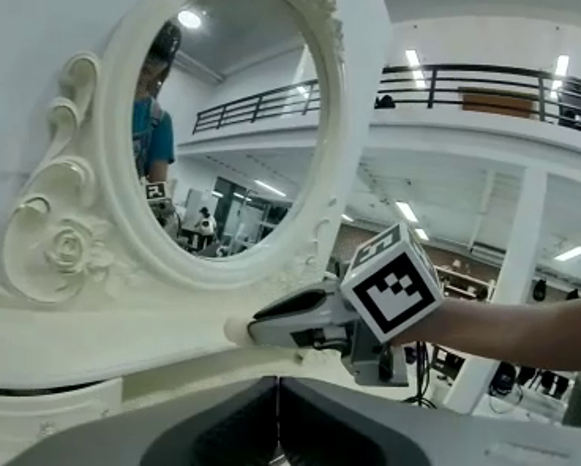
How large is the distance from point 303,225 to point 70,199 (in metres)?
0.480

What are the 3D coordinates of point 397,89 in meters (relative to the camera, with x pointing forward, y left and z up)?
(2.952, -1.453, 1.994)

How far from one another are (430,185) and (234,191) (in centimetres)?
314.1

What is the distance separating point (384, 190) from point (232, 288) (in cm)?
441.0

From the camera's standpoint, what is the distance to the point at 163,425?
5.3cm

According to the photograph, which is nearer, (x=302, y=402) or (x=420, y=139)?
(x=302, y=402)

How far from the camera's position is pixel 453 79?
2476mm

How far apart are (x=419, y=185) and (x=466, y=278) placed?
2.597 meters

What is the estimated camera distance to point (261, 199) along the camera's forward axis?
370.3 centimetres

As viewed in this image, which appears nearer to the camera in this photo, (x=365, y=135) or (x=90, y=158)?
(x=90, y=158)

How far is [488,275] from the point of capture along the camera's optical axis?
4324 mm

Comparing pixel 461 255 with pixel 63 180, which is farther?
pixel 461 255

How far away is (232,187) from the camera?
3.708m

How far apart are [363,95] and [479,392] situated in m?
2.321

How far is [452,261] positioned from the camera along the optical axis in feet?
15.751

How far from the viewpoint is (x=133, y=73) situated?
25.0cm

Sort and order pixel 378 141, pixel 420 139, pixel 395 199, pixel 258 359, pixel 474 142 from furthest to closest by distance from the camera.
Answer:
pixel 395 199 > pixel 378 141 > pixel 420 139 > pixel 474 142 > pixel 258 359

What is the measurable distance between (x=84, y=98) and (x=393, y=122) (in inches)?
120.20

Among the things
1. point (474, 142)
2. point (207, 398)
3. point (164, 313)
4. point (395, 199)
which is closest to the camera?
point (207, 398)

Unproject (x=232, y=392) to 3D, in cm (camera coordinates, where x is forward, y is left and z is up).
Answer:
(8.1, 2.3, -6.4)

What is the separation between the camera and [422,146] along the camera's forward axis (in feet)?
8.108

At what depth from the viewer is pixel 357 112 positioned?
717 mm

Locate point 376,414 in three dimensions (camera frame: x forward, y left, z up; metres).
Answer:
(0.063, -0.030, -0.059)
